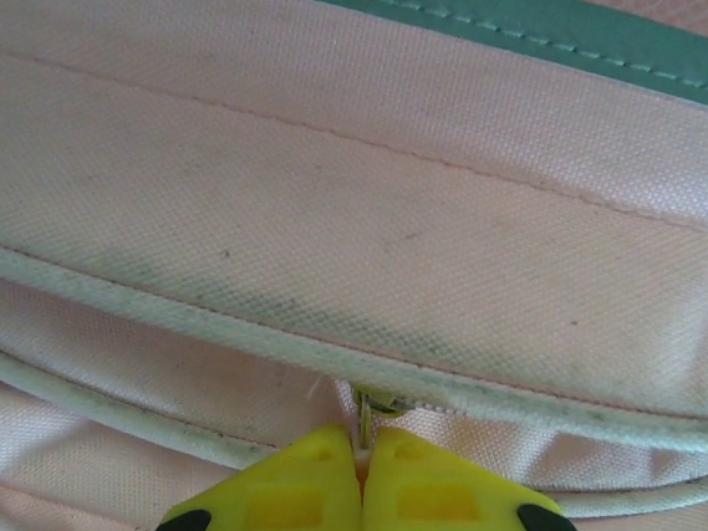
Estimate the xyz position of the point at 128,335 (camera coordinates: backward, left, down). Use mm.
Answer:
(-96, 44, 14)

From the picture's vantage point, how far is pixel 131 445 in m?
0.11

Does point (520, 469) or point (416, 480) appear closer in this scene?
point (416, 480)

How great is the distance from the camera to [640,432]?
0.249 feet

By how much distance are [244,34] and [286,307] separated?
0.05m

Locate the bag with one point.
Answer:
[368,225]

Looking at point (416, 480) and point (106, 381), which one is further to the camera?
point (106, 381)

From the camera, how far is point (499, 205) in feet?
0.28

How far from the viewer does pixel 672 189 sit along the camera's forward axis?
0.09 m

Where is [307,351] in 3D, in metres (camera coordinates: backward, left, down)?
(-0.076, 0.007, 0.013)

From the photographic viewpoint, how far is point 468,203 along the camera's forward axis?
0.281 ft

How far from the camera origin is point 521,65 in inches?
3.58

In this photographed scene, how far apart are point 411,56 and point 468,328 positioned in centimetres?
5.1

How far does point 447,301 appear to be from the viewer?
0.08 m

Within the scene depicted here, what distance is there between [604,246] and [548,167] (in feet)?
0.06

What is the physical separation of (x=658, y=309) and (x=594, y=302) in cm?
1.2

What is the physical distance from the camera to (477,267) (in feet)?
0.27
